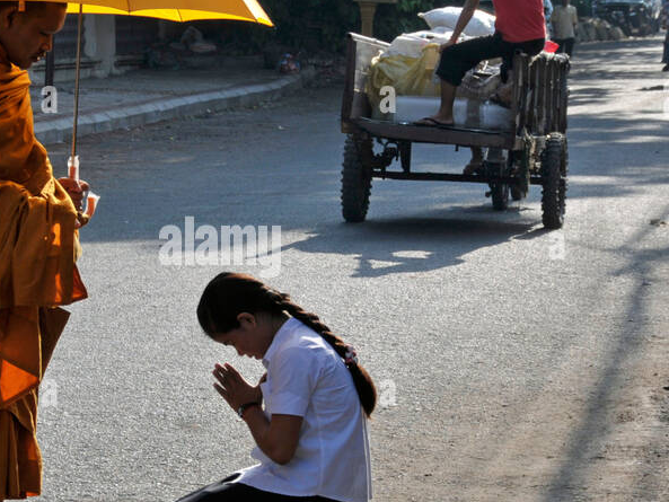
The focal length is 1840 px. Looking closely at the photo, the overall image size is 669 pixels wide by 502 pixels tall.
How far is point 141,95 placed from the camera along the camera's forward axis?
27.4m

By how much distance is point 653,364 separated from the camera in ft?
29.6

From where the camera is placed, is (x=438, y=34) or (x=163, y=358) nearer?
(x=163, y=358)

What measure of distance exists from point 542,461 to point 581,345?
7.82ft

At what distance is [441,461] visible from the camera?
279 inches

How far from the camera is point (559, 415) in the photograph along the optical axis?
7879 mm

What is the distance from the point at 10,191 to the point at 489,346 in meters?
4.58

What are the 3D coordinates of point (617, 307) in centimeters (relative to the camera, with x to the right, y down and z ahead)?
(161, 32, 1058)

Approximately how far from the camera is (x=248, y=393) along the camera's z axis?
5244mm

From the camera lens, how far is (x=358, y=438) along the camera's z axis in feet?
17.7

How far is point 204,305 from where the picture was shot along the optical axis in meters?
5.29

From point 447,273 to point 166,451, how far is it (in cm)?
482

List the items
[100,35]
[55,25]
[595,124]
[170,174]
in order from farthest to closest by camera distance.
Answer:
[100,35], [595,124], [170,174], [55,25]

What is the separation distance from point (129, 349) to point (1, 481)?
3.93 metres

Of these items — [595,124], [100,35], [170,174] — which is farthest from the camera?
[100,35]

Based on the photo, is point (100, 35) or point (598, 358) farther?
point (100, 35)

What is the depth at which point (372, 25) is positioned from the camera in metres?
33.8

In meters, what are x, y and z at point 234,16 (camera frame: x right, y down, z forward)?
(-0.30, -0.69, 5.45)

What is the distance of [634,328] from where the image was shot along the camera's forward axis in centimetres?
995

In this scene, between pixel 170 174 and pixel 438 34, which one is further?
pixel 170 174

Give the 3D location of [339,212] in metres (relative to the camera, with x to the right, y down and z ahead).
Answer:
(0.03, -0.30, 14.72)

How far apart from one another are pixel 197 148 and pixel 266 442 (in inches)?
622

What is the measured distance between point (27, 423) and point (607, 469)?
2638 mm
